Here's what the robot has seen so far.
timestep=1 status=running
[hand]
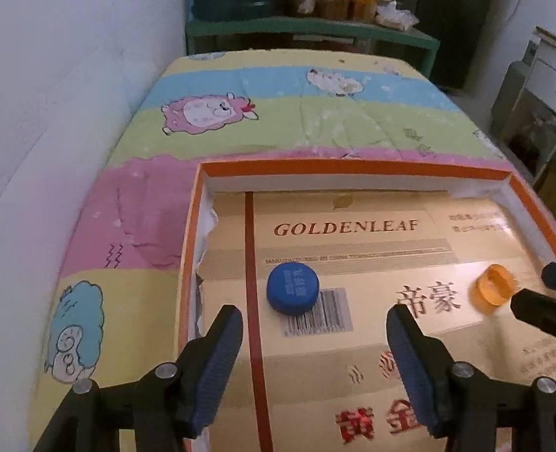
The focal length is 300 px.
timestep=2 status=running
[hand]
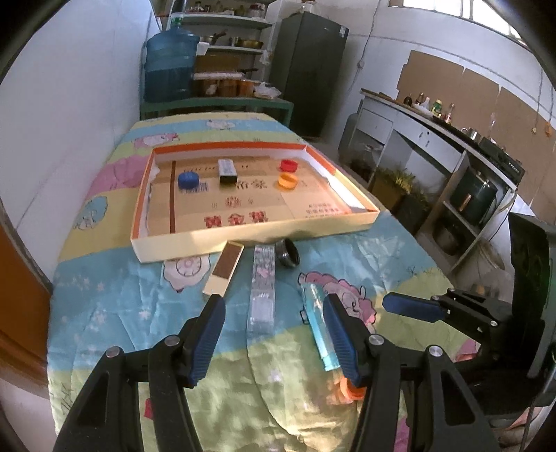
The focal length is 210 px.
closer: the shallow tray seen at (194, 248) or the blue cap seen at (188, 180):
the shallow tray
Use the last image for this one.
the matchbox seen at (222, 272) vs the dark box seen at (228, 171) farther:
the dark box
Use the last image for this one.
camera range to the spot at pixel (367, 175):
141.9 cm
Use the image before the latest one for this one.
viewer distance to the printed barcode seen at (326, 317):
16.6 cm
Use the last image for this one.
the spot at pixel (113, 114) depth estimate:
34.8 cm
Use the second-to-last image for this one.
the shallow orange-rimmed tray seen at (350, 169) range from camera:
23.2 cm
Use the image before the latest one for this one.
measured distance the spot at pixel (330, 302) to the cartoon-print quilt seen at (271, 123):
22.2 cm
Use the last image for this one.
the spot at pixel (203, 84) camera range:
81.2 cm
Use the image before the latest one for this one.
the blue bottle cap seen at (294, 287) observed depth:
16.5 cm
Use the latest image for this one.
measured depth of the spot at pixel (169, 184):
26.3 cm
